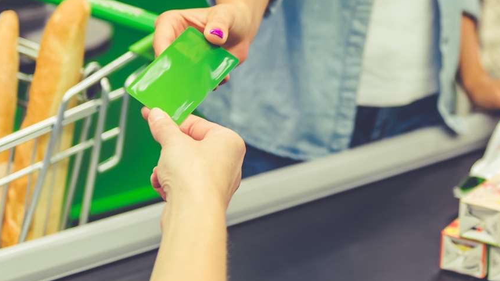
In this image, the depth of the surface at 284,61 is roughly 5.1 feet.
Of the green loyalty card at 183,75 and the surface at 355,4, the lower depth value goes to the green loyalty card at 183,75.
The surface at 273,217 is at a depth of 4.3 feet.
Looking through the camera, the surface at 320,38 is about 5.0 feet away.
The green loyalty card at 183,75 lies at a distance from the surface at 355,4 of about 1.5 feet.
